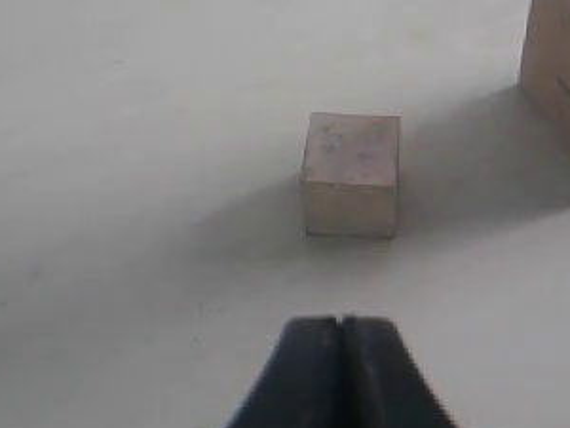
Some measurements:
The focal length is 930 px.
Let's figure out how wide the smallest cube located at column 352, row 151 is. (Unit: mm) 40
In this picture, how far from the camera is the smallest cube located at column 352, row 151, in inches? 15.5
